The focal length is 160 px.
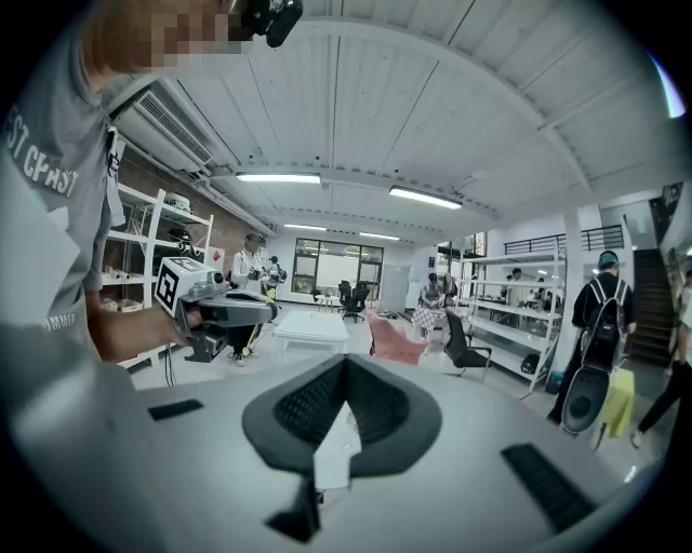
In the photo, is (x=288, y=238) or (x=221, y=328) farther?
(x=288, y=238)

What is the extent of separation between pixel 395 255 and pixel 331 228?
2.119 m

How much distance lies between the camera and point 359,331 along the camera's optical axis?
3505mm

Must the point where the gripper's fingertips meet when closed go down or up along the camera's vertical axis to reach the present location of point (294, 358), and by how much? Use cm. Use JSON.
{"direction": "down", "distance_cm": 58.4}

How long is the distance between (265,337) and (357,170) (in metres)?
3.045

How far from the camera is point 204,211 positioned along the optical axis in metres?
2.416

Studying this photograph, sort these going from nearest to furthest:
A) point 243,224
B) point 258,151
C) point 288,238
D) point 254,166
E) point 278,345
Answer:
point 278,345 → point 258,151 → point 254,166 → point 243,224 → point 288,238

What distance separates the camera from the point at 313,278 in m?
4.701

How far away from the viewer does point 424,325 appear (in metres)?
2.569

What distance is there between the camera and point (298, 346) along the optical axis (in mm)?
1321

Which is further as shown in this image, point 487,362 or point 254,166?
point 254,166

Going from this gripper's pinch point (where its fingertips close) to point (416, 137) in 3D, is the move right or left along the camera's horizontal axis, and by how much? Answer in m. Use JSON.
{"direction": "right", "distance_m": 0.766}

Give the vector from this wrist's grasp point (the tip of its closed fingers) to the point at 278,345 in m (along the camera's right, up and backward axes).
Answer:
(-0.503, -0.490, -1.051)

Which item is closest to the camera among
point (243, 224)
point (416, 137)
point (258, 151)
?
point (416, 137)

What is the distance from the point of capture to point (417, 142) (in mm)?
1404

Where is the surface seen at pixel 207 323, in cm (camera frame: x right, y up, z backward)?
(-19.1, -6.8, -18.4)

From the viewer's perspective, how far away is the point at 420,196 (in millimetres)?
1958

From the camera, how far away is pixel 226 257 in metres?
3.326

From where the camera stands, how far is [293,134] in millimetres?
1471

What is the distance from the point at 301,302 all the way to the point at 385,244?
3.078m

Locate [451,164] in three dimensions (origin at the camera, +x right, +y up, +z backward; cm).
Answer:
(134.0, 138.6, -161.7)

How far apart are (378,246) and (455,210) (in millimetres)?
2425

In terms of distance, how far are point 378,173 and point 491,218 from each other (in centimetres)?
229.2

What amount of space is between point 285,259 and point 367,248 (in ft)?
7.881

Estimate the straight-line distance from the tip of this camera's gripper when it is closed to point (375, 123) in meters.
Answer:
1.962

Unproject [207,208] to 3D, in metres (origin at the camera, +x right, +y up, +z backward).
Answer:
(-2.623, 1.257, -2.461)

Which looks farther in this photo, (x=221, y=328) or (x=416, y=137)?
(x=416, y=137)
